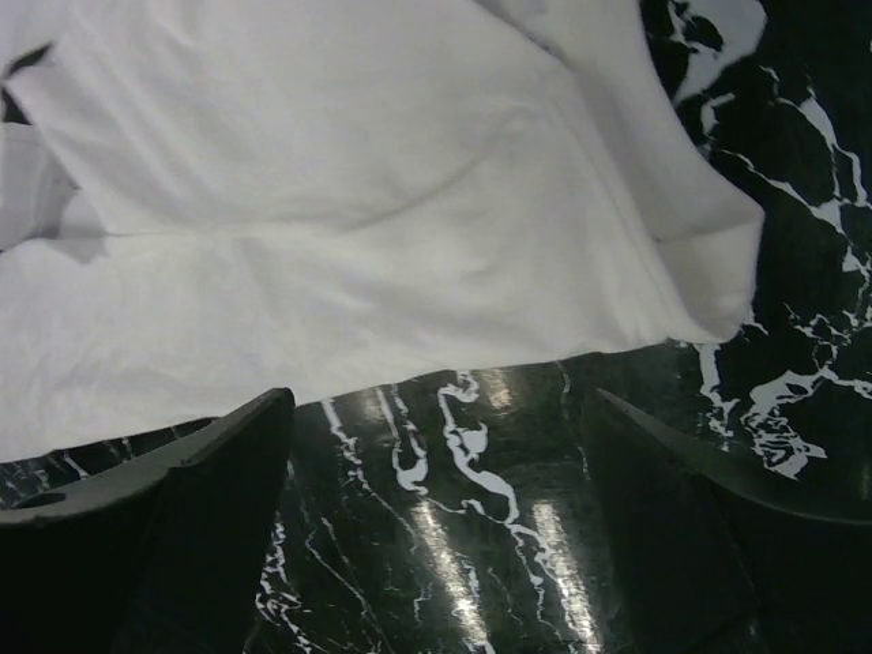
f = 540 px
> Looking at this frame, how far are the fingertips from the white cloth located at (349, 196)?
Looks like 12.1 centimetres.
